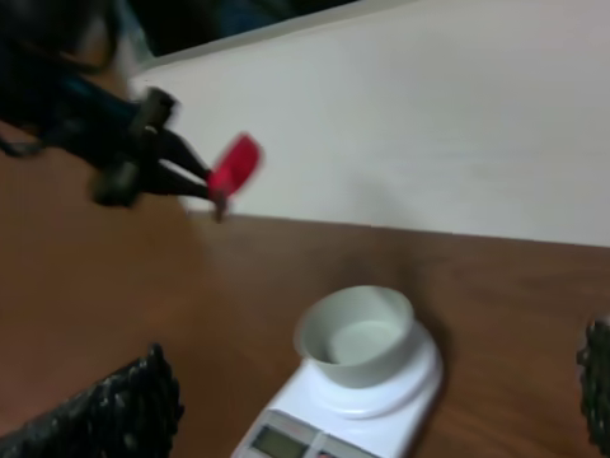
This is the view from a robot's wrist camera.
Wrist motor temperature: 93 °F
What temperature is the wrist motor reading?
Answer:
The wrist motor is reading 93 °F.
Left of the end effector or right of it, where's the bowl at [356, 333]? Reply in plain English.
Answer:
I'd say left.
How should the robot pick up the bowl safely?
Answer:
Grip it gently by the rim and lift it straight up, keeping it level.
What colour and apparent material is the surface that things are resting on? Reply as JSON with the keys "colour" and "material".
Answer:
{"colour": "brown", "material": "wood"}
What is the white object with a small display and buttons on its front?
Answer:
It looks like a digital kitchen scale.
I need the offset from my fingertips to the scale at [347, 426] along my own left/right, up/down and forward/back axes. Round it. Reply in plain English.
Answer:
0.02 m left, 0.26 m down and 0.20 m forward to reach the scale at [347, 426].
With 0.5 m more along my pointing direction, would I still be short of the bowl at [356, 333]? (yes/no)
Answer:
No.
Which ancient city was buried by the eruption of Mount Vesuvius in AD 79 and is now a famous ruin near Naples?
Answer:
Pompeii
